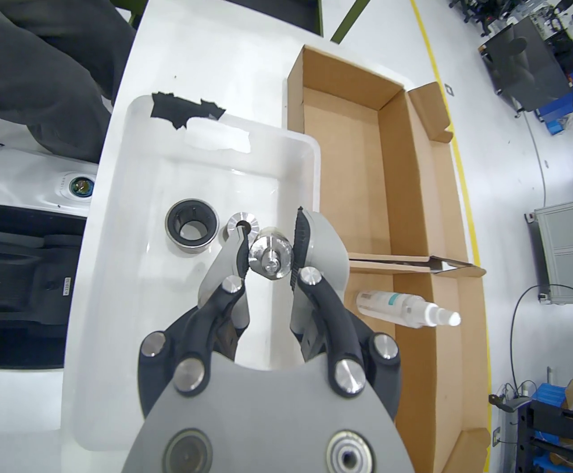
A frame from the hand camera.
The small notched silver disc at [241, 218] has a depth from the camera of 253 mm.
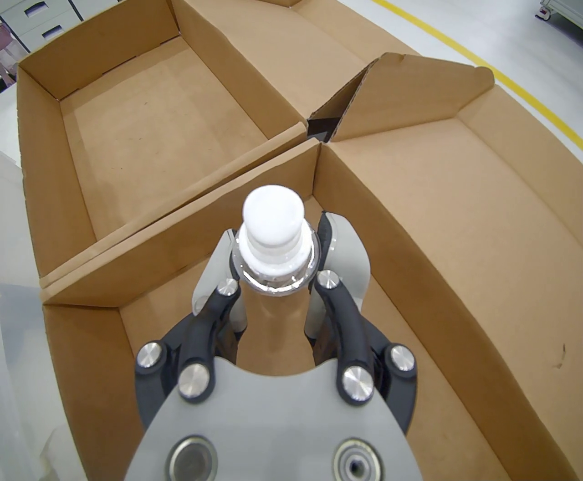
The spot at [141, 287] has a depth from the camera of 179 mm.
